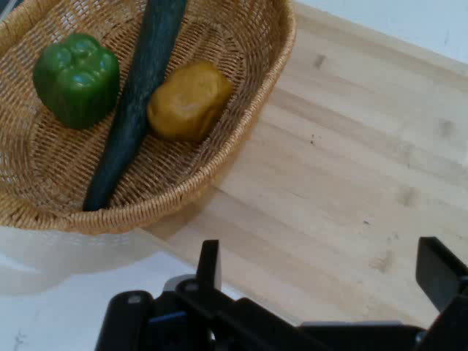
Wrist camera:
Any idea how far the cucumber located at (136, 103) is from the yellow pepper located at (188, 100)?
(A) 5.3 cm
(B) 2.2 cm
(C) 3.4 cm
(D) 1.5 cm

(A) 5.3 cm

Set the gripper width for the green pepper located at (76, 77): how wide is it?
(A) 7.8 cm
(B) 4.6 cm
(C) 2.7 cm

(A) 7.8 cm

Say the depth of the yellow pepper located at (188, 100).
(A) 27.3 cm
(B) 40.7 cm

(B) 40.7 cm

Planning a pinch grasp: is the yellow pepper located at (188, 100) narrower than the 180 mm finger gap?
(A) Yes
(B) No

(A) Yes

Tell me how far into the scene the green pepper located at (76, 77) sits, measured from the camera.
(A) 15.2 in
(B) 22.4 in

(A) 15.2 in

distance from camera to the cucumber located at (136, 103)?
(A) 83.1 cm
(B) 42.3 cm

(B) 42.3 cm

